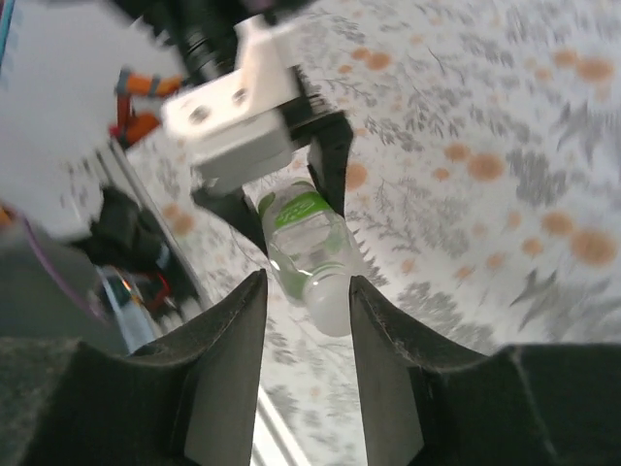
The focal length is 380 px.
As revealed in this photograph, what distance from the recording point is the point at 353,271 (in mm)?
219

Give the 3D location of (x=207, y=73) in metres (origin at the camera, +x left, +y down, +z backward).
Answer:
(0.063, -0.094, -0.227)

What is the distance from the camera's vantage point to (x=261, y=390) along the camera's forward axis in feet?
1.444

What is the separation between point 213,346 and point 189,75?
0.675ft

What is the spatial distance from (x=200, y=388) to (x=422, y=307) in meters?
0.396

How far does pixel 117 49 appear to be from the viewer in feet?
2.126

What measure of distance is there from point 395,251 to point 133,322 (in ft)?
1.231

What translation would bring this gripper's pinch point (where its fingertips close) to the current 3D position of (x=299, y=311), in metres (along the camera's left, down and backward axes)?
(0.014, 0.078, -0.319)

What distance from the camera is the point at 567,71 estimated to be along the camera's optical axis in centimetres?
50.0

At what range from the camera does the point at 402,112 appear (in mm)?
555

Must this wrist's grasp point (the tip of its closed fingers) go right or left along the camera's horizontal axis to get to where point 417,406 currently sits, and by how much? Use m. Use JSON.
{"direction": "right", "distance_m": 0.017}

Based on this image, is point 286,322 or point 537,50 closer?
point 286,322

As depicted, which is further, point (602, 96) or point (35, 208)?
point (602, 96)

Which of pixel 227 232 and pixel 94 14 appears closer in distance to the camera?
pixel 227 232

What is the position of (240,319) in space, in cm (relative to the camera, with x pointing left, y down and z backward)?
(1.8, 2.2, -9.5)

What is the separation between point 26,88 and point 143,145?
7.40 inches

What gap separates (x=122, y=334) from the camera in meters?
0.532

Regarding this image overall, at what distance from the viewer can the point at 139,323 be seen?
532 mm

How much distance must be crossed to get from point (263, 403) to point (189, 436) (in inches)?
15.98

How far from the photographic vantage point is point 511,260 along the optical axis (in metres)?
0.417

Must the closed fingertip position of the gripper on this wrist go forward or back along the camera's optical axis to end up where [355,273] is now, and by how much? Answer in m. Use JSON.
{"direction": "forward", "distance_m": 0.071}

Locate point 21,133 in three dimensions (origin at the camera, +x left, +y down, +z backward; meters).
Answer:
(0.496, -0.167, -0.645)

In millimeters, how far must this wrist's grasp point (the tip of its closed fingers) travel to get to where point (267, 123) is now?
65

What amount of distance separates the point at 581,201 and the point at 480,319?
178 millimetres

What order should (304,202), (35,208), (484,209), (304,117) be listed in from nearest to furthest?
(304,117), (304,202), (35,208), (484,209)

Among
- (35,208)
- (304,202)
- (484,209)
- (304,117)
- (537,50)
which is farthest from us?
(537,50)

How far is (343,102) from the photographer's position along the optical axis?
59.8cm
